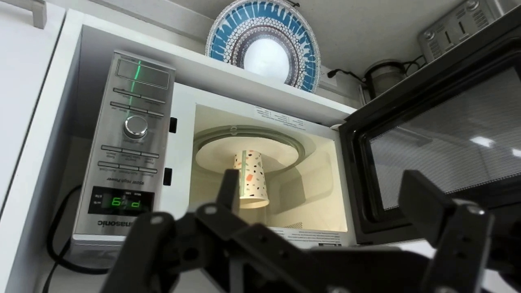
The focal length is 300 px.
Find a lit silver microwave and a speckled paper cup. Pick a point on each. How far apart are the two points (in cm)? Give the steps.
Lit silver microwave: at (134, 151), depth ≈ 38.2 cm
Speckled paper cup: at (256, 175), depth ≈ 63.4 cm
Difference across the image ≈ 16.1 cm
Depth difference = 63.4 - 38.2 = 25.2 cm
Straight-line distance = sqrt(difference across the image^2 + depth difference^2) = sqrt(16.1^2 + 25.2^2) = 29.9 cm
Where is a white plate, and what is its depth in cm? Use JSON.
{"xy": [211, 152], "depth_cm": 65.0}
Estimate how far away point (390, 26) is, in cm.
107.7
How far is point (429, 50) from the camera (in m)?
1.06
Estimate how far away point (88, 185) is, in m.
0.34
